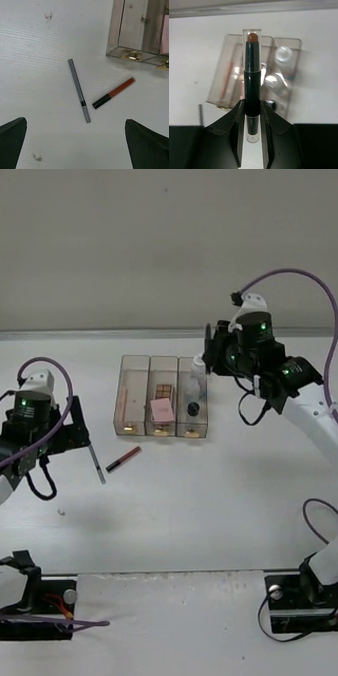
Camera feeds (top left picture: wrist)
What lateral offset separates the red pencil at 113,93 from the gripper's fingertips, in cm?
From here, 7.0 cm to the right.
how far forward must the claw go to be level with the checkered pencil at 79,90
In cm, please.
13.9 cm in the pointing direction.
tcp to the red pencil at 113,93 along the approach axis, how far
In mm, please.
Approximately 142 mm.
